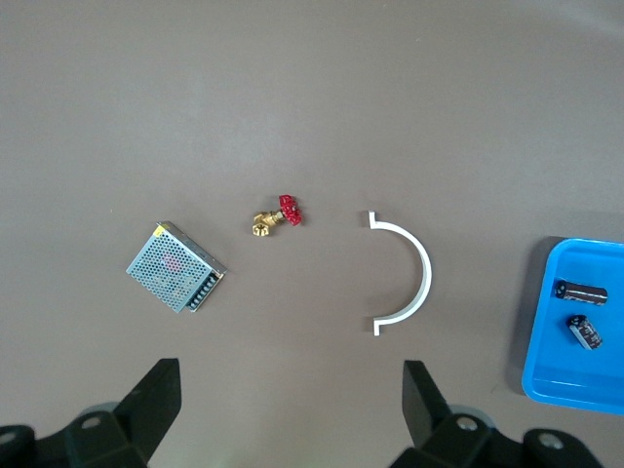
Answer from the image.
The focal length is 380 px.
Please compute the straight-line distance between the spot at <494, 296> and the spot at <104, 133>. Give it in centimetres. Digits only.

68.7

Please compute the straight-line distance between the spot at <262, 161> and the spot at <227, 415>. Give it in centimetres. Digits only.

45.0

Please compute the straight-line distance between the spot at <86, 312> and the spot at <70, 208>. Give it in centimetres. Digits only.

18.5

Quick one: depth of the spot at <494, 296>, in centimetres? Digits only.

60.2

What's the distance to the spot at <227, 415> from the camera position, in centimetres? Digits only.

67.0

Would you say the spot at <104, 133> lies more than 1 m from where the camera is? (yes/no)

No.

